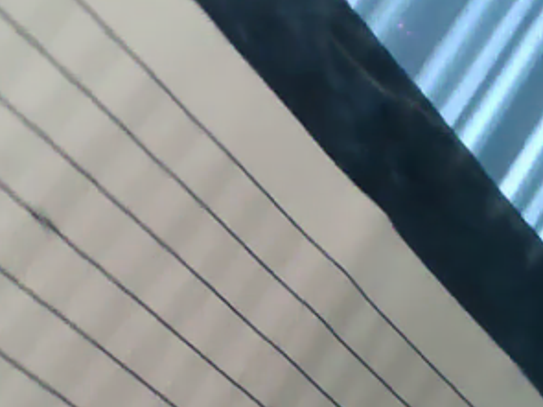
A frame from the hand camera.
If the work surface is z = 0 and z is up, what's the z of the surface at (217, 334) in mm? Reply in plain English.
The surface at (217, 334) is 0 millimetres above the work surface.
